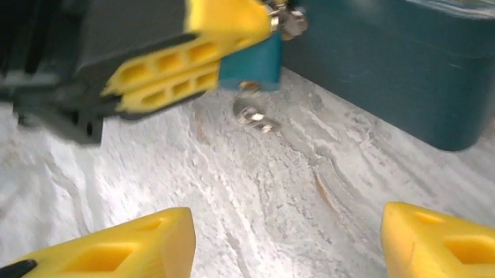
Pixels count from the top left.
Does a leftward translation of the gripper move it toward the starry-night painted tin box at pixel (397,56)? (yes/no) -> No.
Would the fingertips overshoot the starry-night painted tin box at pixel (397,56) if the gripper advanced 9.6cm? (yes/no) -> Yes.
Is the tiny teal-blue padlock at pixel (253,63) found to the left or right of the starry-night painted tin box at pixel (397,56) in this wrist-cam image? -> Left.
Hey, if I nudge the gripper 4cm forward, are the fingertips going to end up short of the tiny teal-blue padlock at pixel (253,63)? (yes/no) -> Yes.
